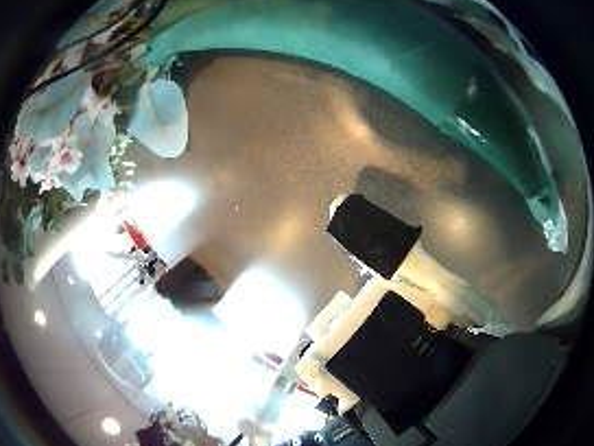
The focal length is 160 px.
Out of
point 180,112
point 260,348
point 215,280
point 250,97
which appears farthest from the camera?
point 260,348

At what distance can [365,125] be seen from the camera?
0.214ft

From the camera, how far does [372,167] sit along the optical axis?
0.073m

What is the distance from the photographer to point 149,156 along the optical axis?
16.8 cm

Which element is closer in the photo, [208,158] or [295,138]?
[295,138]

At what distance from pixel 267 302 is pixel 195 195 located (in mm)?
163

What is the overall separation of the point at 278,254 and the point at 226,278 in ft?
0.472

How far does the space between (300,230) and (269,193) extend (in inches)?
1.32

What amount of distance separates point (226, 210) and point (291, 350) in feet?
1.099

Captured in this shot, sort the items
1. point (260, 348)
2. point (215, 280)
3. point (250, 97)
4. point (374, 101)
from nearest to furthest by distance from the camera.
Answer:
point (374, 101), point (250, 97), point (215, 280), point (260, 348)

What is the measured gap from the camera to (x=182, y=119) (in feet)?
0.348

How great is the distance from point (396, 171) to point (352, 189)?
2.4 centimetres

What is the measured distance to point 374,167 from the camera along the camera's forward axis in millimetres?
73

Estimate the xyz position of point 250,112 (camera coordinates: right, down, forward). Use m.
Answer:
(-0.028, -0.067, 0.086)

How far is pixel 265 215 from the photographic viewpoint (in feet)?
0.406

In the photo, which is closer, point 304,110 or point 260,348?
point 304,110

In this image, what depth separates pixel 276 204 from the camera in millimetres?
113

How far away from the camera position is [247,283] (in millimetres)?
203

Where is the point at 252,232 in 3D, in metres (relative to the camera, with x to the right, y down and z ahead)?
(-0.040, 0.009, 0.142)

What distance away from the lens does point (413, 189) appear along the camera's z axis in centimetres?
6.8

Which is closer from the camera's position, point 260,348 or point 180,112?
point 180,112

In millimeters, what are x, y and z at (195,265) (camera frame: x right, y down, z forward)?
(-186, 77, 265)

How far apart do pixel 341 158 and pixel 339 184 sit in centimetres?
1.4
